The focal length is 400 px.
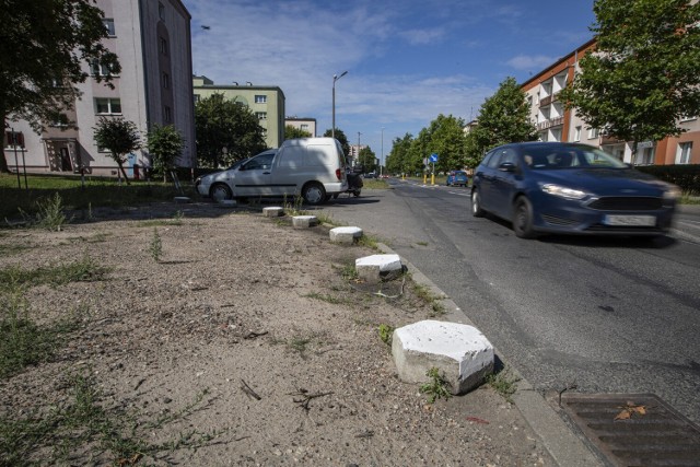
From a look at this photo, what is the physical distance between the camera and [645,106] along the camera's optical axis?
16516mm

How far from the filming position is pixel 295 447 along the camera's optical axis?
176 cm

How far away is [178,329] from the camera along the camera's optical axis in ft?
9.18

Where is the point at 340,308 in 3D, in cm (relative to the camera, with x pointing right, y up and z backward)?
(-8, -63, -338)

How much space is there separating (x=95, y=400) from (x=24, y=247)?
4.19 meters

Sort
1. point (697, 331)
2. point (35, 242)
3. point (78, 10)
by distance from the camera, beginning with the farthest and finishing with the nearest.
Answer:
1. point (78, 10)
2. point (35, 242)
3. point (697, 331)

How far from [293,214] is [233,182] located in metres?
5.09

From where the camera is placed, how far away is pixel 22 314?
9.49 feet

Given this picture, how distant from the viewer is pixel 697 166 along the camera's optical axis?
17250 millimetres

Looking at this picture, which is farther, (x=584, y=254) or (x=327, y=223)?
(x=327, y=223)

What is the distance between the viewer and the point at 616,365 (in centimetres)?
258

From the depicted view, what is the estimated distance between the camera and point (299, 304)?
3.42 meters

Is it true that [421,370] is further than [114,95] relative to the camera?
No

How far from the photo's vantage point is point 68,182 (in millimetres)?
19828

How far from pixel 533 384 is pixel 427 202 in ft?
41.4

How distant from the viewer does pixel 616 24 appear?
17562 millimetres

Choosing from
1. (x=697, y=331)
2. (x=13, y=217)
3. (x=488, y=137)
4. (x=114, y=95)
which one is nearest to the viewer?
(x=697, y=331)

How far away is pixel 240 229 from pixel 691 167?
19751 mm

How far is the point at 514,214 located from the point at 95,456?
667cm

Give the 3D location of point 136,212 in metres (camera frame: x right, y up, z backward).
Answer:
(-5.03, 0.49, -9.48)

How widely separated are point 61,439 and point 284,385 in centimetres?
100

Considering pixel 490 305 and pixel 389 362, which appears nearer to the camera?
pixel 389 362

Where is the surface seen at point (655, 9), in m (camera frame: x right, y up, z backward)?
(12.38, 9.08, -16.34)
